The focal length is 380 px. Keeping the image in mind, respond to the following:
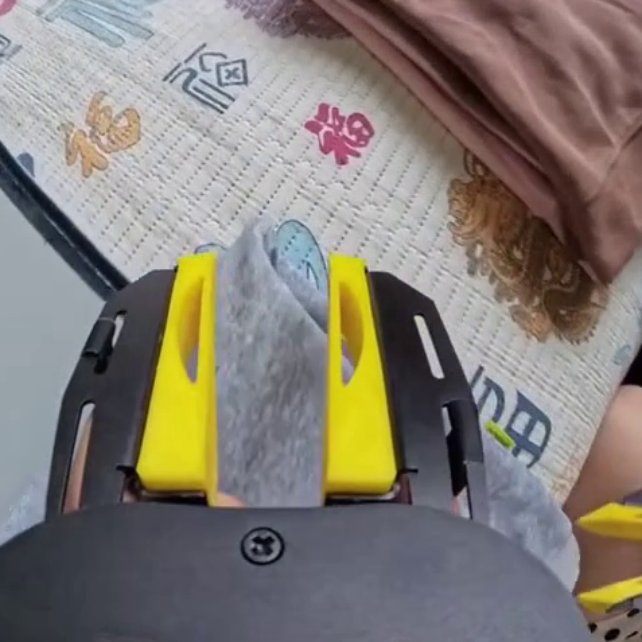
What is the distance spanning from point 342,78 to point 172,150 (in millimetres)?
140

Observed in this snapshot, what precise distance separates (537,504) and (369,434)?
0.724 ft

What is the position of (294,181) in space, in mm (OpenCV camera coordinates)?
(-16, -90, 232)

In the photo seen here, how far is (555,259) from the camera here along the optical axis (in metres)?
0.251

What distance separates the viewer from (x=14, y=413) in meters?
0.174

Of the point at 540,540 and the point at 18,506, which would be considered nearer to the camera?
the point at 18,506

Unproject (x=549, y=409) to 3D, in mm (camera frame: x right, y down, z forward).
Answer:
(158, 66, 238)

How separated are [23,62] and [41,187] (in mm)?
150

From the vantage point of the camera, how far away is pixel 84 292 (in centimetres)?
18.9

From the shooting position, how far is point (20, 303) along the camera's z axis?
0.180m

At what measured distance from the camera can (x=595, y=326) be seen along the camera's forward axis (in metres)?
0.252

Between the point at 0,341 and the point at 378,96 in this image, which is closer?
the point at 0,341

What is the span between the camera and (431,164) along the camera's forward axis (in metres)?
0.247

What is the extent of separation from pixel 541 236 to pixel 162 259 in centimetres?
26.4

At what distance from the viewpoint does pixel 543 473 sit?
0.233 metres

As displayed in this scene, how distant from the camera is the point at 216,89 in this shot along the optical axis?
234 millimetres

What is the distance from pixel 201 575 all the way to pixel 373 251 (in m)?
0.209

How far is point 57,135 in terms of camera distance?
0.696ft

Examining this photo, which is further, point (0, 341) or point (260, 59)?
point (260, 59)

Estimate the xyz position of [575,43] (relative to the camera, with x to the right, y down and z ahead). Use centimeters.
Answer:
(20.2, -19.2, 19.8)

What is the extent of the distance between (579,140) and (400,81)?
141 mm
